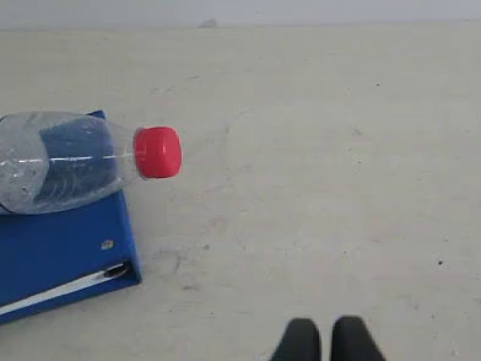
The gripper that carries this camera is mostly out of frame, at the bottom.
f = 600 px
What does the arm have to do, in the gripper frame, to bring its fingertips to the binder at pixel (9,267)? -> left by 0.188 m / down by 0.092 m / forward by 0.226 m
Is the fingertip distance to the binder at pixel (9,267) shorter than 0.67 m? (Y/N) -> Y
